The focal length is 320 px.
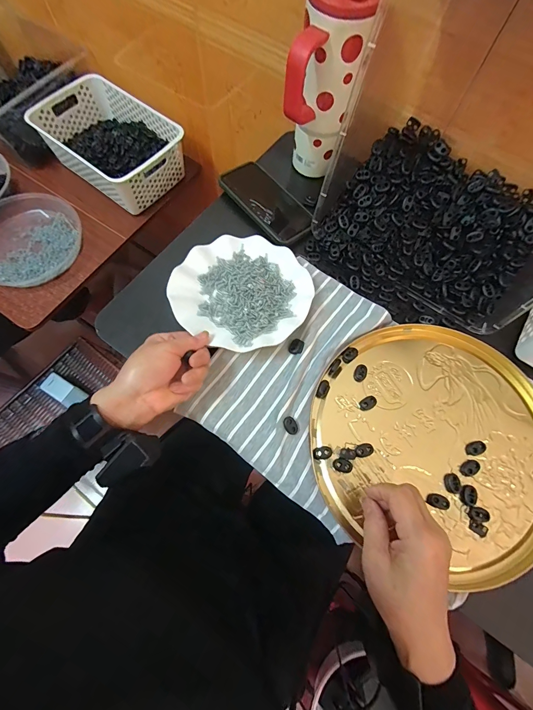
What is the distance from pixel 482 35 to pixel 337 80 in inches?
6.29

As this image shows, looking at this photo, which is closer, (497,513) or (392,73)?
(497,513)

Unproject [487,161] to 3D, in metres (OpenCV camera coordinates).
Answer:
(0.304, -0.267, 0.441)

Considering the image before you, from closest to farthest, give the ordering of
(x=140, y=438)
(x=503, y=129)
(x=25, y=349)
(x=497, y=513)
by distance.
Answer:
(x=140, y=438) < (x=497, y=513) < (x=503, y=129) < (x=25, y=349)

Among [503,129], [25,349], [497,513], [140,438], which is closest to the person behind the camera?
[140,438]

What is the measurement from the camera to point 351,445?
1.260 feet

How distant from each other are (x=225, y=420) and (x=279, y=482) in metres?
0.097

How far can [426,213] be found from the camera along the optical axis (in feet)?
1.468

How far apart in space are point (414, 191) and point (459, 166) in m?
0.067

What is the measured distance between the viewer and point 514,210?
0.426 m

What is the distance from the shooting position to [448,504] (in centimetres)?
36.3

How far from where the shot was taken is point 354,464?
37.8 cm

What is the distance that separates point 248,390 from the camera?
40.8cm

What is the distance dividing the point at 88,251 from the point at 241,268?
47.3cm

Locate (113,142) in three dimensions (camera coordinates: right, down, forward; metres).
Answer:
(-0.352, -0.488, 0.735)

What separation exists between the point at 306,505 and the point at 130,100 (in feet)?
3.180

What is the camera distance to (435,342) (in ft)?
1.426

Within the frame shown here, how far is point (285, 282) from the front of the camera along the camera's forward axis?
1.467 feet

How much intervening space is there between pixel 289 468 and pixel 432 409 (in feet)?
0.644

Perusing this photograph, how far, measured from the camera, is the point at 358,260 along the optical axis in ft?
1.523

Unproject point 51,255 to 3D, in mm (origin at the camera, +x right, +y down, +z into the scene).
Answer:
(-477, -222, 711)

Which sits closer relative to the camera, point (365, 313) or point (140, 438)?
point (140, 438)

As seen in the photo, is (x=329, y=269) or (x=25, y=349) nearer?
(x=329, y=269)
